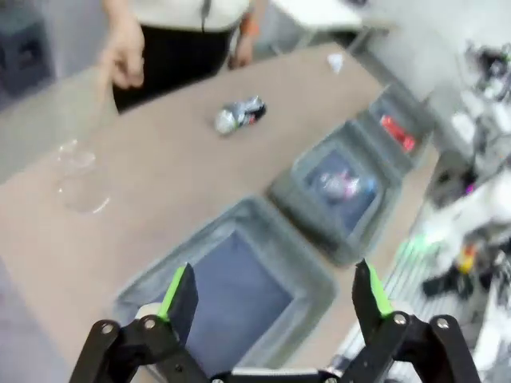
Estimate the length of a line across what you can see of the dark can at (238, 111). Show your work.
Real size ≈ 5.1 cm
Edge pixels: (234, 103), (244, 125)
Apparent size = √((244 − 234)² + (125 − 103)²) = 24 px
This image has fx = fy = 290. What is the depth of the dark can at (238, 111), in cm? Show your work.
Distance = focal length × real size / apparent size = 290 × 5.1 / 24 = 61.6 cm
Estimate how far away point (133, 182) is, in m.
0.457
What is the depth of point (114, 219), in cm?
41.8
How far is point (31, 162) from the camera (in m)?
1.162
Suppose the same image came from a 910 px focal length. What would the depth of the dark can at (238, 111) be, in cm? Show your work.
Distance = focal length × real size / apparent size = 910 × 5.1 / 24 = 193.4 cm
